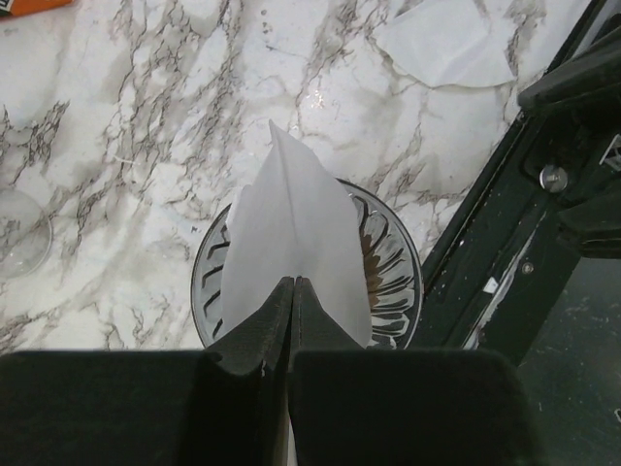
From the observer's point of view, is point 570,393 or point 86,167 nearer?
point 86,167

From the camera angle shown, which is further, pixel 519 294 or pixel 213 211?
pixel 519 294

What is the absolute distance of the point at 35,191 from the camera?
35.8cm

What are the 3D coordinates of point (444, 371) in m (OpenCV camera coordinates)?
(0.011, 0.012, 0.033)

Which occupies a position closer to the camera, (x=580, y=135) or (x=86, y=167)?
(x=86, y=167)

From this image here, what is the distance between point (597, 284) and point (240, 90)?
426 millimetres

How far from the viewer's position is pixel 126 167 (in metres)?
0.365

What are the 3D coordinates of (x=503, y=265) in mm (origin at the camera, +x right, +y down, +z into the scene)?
(199, 29, 397)

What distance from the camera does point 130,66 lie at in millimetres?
364

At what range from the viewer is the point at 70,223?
361mm

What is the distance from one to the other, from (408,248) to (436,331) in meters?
0.243

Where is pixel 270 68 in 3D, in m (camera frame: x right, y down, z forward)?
(-0.043, -0.168, 0.376)

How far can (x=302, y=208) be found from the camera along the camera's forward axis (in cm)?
16.0

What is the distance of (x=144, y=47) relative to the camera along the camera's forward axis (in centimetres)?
36.5

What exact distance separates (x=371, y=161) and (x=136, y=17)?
0.268 metres

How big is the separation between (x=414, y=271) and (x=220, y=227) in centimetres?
9.5

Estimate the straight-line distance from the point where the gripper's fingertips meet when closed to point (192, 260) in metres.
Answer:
0.247

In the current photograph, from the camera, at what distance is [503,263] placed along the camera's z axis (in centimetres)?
39.7

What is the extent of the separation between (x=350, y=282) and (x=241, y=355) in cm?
9.2

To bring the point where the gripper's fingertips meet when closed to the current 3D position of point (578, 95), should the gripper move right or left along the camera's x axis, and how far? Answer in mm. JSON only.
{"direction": "right", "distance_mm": 59}

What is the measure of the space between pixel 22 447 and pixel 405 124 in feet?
1.308

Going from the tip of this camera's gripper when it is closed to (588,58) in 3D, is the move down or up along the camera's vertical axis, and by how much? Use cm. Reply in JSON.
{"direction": "up", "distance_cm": 5.5}

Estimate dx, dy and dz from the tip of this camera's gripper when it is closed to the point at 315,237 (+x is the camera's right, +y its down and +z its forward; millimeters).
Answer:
(8, -19, 11)

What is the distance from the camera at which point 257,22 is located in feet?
1.228

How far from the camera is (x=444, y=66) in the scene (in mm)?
389
